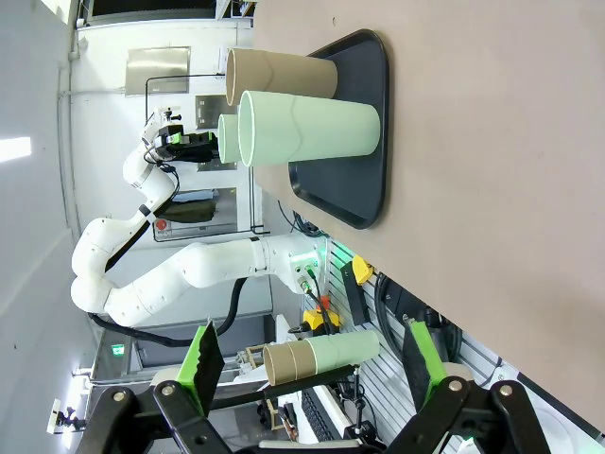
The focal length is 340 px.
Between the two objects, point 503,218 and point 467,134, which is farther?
point 467,134

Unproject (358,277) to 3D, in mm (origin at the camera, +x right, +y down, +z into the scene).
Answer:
(115, 91, 754)

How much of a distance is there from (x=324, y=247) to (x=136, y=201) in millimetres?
3569

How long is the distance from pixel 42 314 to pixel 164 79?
2890mm

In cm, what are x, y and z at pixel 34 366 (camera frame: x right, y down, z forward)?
(-226.2, 107.8, 205.2)

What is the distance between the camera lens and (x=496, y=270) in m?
0.260

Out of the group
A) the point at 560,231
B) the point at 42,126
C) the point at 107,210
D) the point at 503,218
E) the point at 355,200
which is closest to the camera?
the point at 560,231

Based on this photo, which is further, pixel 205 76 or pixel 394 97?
pixel 205 76

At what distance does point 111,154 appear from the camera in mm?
3536

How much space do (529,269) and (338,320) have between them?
731 mm

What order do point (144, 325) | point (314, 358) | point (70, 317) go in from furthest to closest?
point (144, 325)
point (70, 317)
point (314, 358)

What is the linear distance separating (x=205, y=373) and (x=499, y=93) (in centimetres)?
27.8

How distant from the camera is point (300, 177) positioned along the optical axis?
26.38 inches

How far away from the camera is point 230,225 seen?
428.6cm

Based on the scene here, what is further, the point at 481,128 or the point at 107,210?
the point at 107,210

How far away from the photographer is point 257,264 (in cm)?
92.8

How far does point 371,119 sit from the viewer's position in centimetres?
39.0

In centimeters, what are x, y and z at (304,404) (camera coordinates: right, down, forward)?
(-0.7, 53.1, 100.0)

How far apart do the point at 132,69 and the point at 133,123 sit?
666mm

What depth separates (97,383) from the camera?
2.944 m

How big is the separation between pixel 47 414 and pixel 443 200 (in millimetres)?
3316

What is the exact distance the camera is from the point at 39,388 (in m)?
2.043

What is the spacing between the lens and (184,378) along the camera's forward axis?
10.0cm
